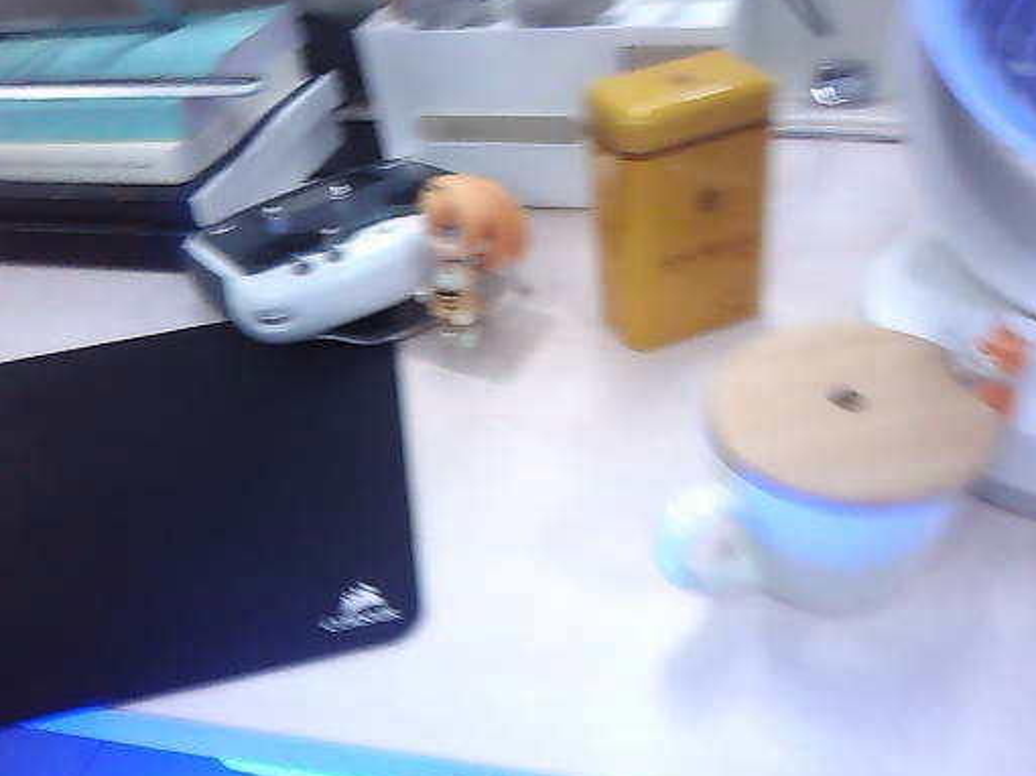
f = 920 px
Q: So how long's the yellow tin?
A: 141 mm
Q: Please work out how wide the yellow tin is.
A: 89 mm
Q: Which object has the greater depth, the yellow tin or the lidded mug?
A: The yellow tin
